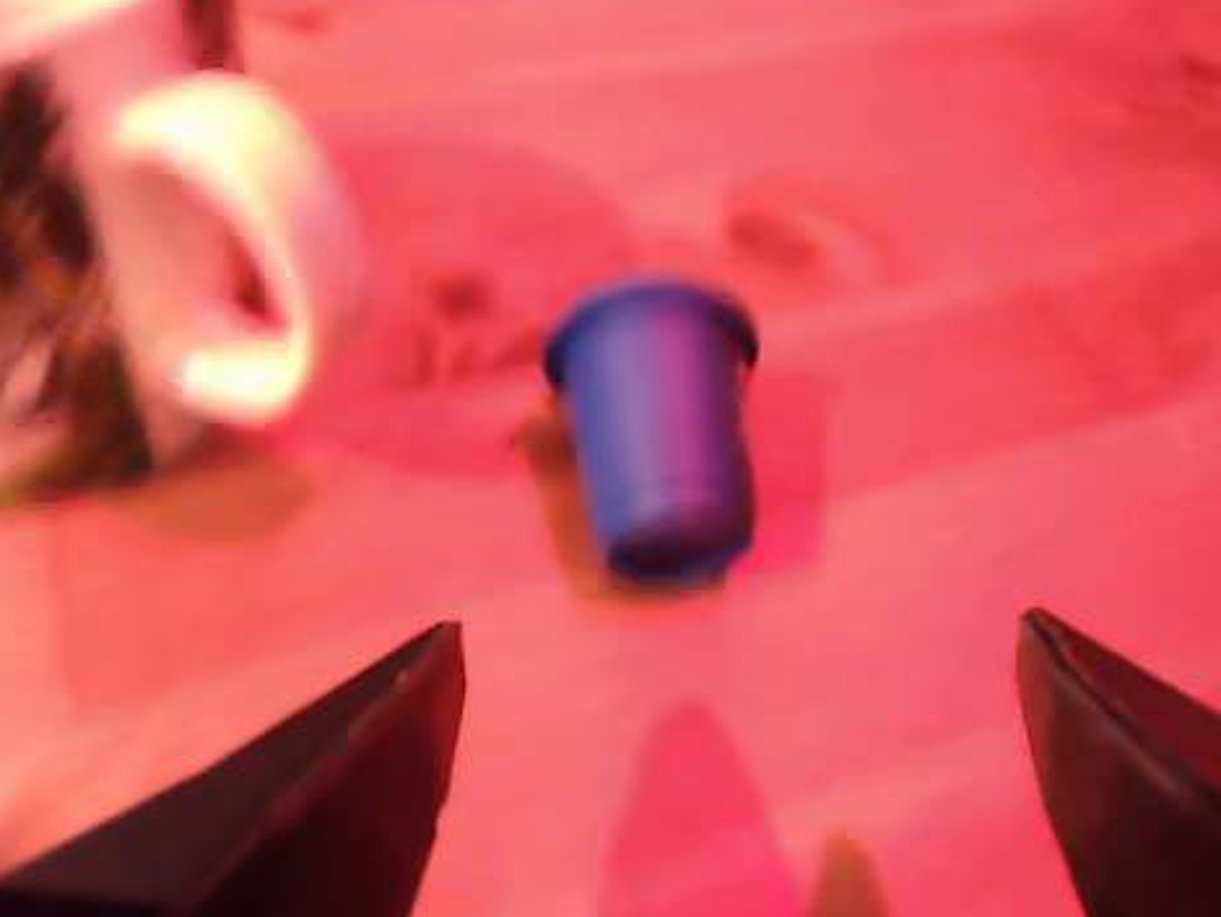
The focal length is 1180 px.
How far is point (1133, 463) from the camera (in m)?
0.214
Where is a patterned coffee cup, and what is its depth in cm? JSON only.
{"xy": [35, 146], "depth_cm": 14.4}
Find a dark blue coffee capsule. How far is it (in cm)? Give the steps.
Pixel: (658, 422)
Edges: (650, 279), (650, 583)
Apparent size = 583 - 279 = 304 px
Actual size: about 4.7 cm
Depth = focal length * actual size / apparent size = 1180 * 4.7 / 304 = 18.2 cm
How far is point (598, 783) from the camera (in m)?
0.162
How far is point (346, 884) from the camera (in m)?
0.102
